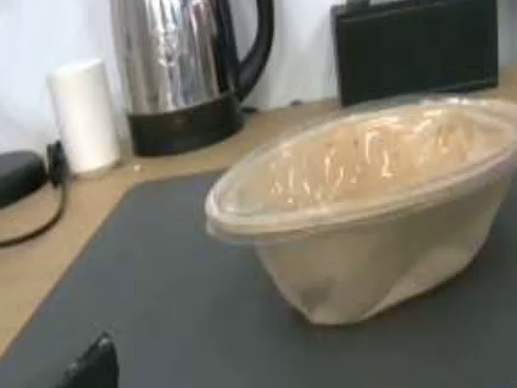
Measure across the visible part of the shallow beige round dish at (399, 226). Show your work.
Physical span ≈ 12.1 cm
Edge pixels: (349, 115), (428, 288)
Apparent span = √((428 - 349)² + (288 - 115)²) = 190 px
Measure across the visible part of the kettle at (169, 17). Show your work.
Physical span ≈ 19.7 cm
Edge pixels: (114, 27), (272, 1)
Apparent span = √((272 - 114)² + (27 - 1)²) = 160 px
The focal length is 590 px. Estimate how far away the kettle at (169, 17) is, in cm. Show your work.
Depth = focal length · physical span / apparent span = 590 · 19.7 / 160 = 72.6 cm
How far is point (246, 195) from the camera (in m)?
0.362
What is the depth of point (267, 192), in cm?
37.9
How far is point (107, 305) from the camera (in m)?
0.425
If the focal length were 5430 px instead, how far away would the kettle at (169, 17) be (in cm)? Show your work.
Depth = focal length · physical span / apparent span = 5430 · 19.7 / 160 = 668.6 cm
